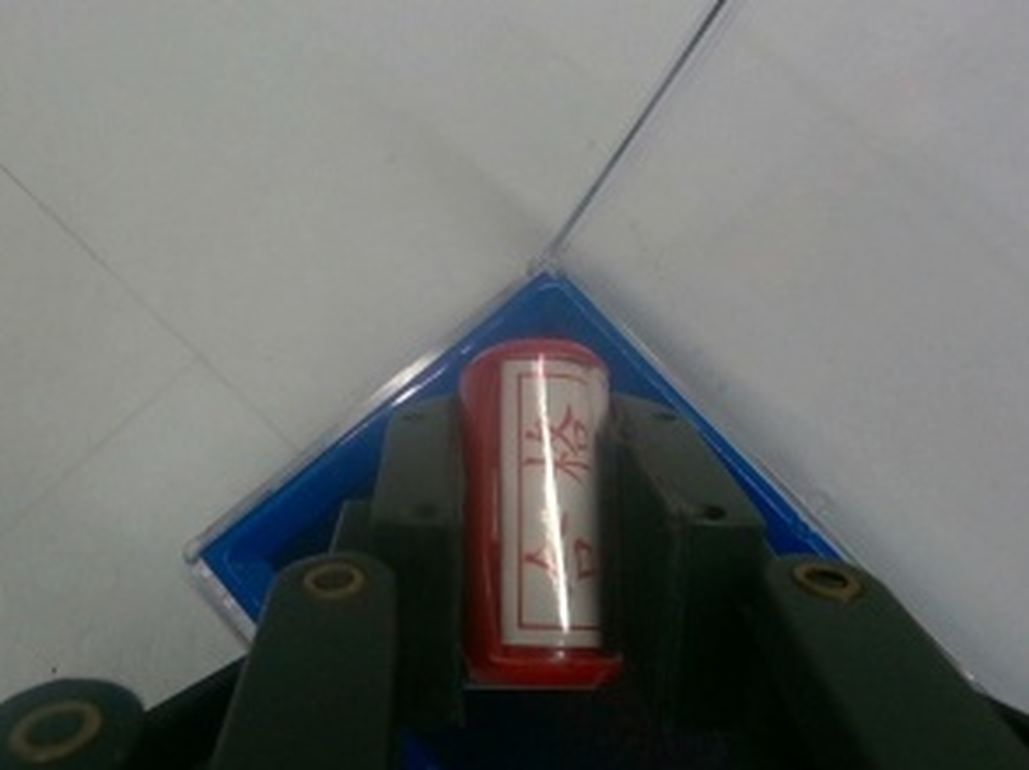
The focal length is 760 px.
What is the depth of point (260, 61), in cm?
17.3
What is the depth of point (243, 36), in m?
0.17
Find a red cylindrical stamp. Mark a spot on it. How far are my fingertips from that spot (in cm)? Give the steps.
Where the fingertips would meet: at (524, 463), depth ≈ 11.2 cm
Red cylindrical stamp: at (533, 383), depth ≈ 10.2 cm
Forward = object depth - fingertip depth = 10.2 - 11.2 = -1.0 cm
Right of the fingertips ≈ 0.0 cm
Down from the fingertips ≈ -1.1 cm
Total distance = sqrt(forward^2 + right^2 + down^2) = sqrt((-1.0)^2 + 0.0^2 + (-1.1)^2) = 1.5 cm
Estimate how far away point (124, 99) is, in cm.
16.7
